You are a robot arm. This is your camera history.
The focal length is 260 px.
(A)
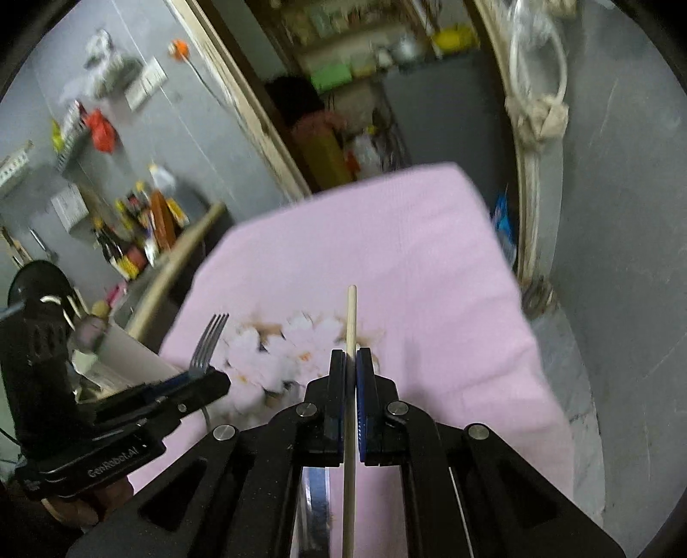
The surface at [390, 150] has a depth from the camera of 1448 mm.
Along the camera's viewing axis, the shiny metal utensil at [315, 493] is 140 mm out.
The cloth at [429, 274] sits 235 mm from the camera.
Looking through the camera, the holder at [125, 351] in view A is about 187 mm away.
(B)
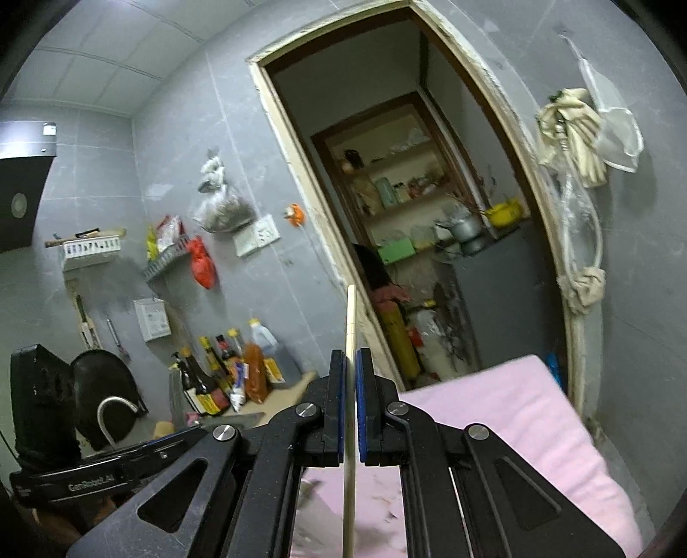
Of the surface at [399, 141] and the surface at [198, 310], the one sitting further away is the surface at [399, 141].
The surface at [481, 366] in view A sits 161 mm from the camera.
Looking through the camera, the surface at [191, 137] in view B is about 806 mm away.
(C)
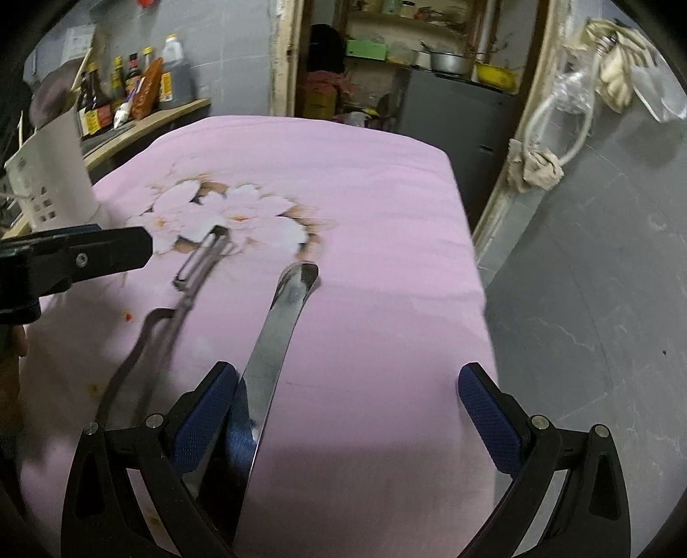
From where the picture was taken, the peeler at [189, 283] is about 134 mm away.
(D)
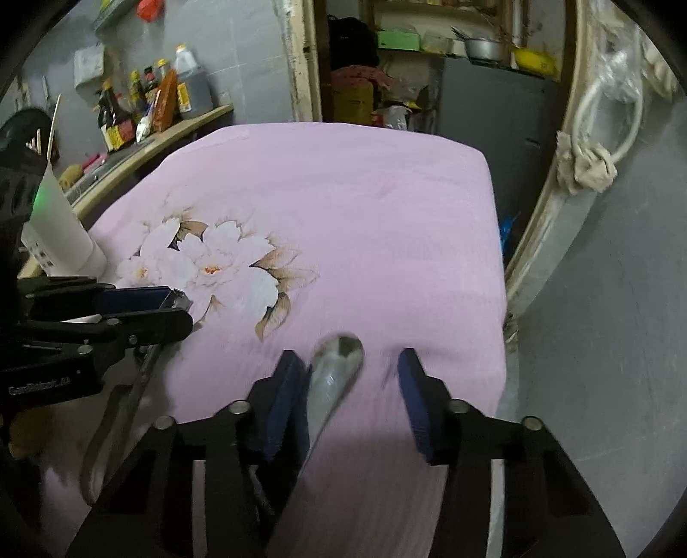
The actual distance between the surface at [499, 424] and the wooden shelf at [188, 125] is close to 759 mm.
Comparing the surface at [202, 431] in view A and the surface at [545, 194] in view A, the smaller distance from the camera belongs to the surface at [202, 431] in view A.
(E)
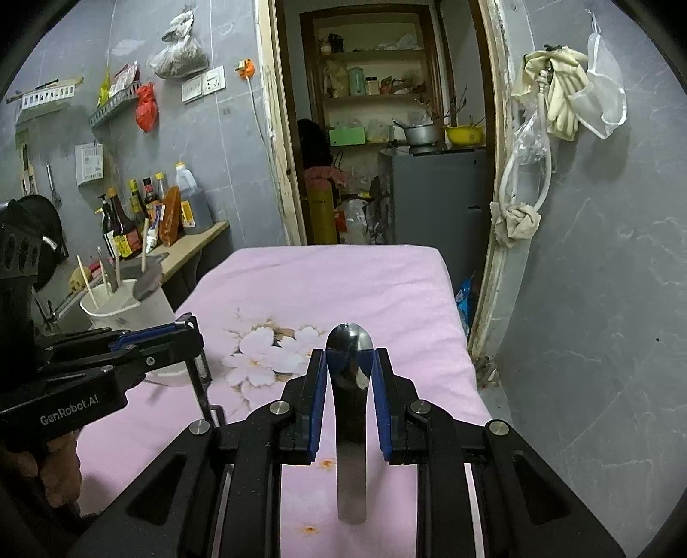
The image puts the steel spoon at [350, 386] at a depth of 115 mm.
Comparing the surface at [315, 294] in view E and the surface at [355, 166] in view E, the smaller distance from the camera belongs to the surface at [315, 294] in view E.
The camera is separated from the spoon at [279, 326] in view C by 127 mm.
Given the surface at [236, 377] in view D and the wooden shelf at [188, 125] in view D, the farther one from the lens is the wooden shelf at [188, 125] in view D.
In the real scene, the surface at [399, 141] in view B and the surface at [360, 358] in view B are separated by 2179 mm, point to point.
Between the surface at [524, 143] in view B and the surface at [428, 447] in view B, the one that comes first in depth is the surface at [428, 447] in view B.
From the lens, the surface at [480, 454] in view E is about 63 mm away.
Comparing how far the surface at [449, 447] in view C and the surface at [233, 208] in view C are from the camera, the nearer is the surface at [449, 447] in view C.
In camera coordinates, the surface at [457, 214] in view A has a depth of 273 mm.
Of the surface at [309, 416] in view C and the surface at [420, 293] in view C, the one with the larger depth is the surface at [420, 293] in view C.
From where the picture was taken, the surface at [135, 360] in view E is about 98 mm away.
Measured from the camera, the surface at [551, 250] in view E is 614 mm away.
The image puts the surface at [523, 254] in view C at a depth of 714 mm.
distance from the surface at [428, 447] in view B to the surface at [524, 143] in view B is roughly 900 mm
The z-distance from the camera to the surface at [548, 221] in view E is 610 mm.
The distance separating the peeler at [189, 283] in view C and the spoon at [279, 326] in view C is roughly 62 mm.
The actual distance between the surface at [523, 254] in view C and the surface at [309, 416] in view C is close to 870 mm.
